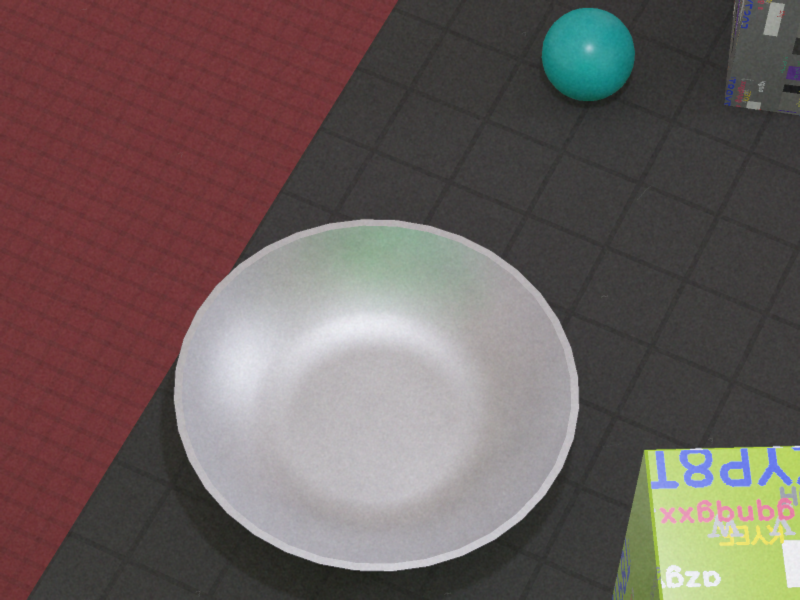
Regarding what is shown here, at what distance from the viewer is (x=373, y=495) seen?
3.485ft

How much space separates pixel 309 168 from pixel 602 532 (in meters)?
0.208

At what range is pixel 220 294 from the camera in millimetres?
1074

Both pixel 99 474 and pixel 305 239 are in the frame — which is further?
pixel 99 474

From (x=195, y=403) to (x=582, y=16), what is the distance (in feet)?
0.795

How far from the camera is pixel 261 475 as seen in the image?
41.75 inches

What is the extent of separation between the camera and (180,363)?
105.7cm

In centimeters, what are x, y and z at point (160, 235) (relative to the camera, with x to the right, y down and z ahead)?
(-18.7, -5.0, 210.7)

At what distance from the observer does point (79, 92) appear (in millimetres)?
2177

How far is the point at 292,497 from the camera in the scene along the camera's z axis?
3.473ft

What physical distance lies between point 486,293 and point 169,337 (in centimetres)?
99.1

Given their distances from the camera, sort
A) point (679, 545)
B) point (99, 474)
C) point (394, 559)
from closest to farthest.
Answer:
point (679, 545), point (394, 559), point (99, 474)

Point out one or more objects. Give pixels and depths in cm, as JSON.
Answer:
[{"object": "bowl", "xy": [376, 395], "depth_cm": 108.6}]

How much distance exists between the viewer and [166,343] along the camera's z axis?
6.745 feet

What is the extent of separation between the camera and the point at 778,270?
1.128 metres

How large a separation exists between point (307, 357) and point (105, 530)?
109mm

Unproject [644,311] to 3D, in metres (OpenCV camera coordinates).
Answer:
(0.101, 0.005, 1.115)

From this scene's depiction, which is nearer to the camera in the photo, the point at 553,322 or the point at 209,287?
the point at 553,322
